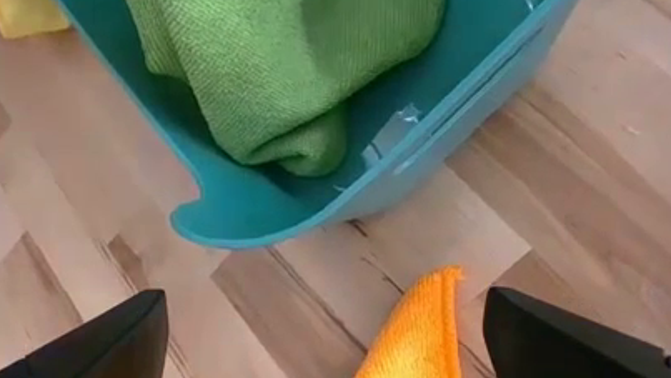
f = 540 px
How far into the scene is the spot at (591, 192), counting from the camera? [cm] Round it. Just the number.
24
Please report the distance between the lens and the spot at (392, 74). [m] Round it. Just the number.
0.28
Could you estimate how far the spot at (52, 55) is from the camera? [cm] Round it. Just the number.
36
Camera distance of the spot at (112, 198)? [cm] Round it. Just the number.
33
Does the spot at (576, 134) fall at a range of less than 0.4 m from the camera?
yes
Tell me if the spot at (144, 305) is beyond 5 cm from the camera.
yes
